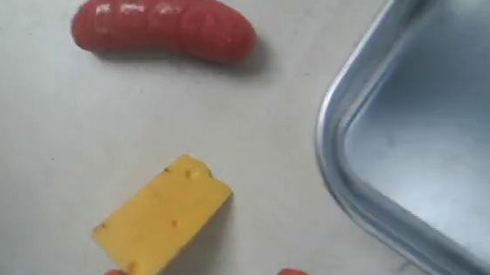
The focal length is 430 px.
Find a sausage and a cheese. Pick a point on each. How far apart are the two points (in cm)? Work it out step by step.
Sausage: pixel (165, 29), depth ≈ 20.8 cm
Cheese: pixel (163, 219), depth ≈ 20.5 cm
Difference in the image plane ≈ 9.1 cm
Depth difference = 20.8 − 20.5 = 0.3 cm
Total distance = √(difference in the image plane² + depth difference²) = √(9.1² + 0.3²) = 9.1 cm
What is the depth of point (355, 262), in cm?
21.9
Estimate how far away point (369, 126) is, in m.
0.211
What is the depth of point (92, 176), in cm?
24.8
